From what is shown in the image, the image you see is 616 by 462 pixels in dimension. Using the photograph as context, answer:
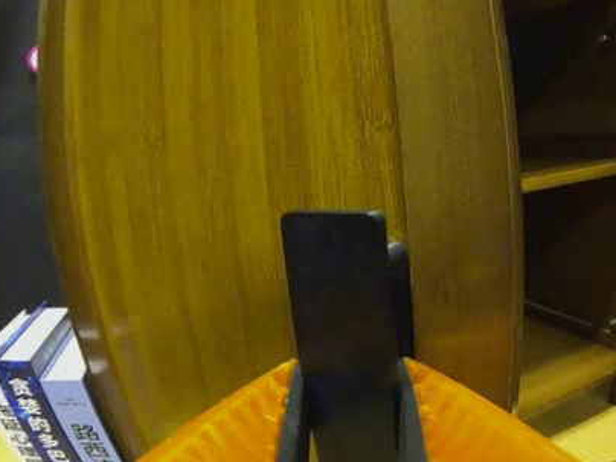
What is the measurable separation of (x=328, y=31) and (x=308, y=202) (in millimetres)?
66

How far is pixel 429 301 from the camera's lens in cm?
15.1

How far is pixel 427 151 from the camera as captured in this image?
5.45 inches

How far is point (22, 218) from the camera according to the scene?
1.971ft

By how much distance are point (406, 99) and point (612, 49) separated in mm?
448

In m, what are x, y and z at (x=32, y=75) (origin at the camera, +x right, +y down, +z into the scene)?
(-0.389, -0.223, 0.569)

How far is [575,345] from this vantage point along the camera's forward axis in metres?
0.566

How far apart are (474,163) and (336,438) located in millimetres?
98

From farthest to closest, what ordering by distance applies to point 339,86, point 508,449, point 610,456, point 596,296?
point 596,296 > point 610,456 > point 339,86 > point 508,449

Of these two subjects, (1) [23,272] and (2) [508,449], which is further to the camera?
(1) [23,272]

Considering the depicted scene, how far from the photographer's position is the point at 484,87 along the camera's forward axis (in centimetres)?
12.5

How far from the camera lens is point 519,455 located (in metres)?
0.089

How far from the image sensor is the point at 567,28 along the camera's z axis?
0.475 m

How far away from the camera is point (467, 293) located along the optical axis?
14.3cm

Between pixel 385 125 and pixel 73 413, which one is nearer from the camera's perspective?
pixel 385 125

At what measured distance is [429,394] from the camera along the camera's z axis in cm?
12.1

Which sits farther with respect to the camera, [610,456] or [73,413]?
[610,456]

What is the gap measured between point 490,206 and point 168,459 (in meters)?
0.112

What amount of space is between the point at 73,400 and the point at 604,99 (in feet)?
2.009

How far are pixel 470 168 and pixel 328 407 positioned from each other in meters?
0.087

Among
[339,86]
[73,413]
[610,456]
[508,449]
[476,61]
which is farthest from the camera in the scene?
[610,456]

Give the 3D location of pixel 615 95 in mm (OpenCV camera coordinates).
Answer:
(336, -154, 436)

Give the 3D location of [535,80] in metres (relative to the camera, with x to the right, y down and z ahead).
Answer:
(0.301, -0.216, 0.561)
